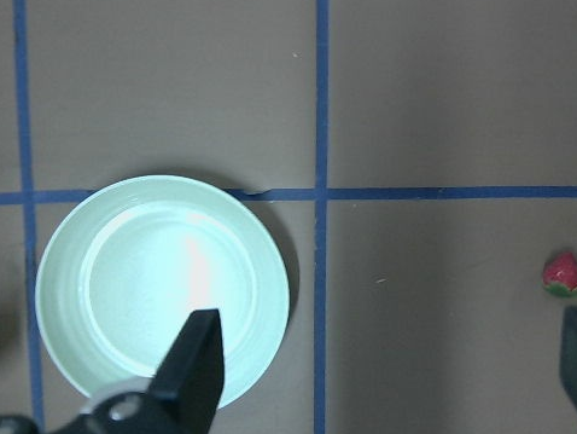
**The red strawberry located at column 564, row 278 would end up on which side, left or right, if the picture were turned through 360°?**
right

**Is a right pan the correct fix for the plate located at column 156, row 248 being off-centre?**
no

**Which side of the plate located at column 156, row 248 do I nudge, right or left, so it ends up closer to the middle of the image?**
left

